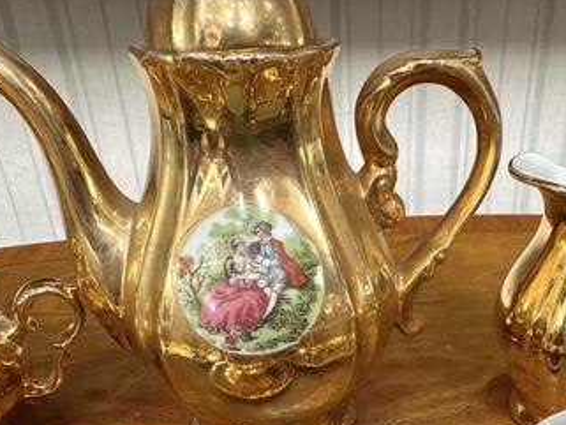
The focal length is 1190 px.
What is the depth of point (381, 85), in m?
0.38
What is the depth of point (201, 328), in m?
0.36
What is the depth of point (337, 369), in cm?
38.1
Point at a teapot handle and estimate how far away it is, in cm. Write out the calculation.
Pixel: (387, 156)
Opposite edges: (408, 332), (432, 50)
Apparent size = √((432 − 408)² + (332 − 50)²) = 283 px
Actual size ≈ 9.3 cm
Distance from the camera = focal length × actual size ÷ apparent size = 1190 × 9.3 ÷ 283 = 39.1 cm
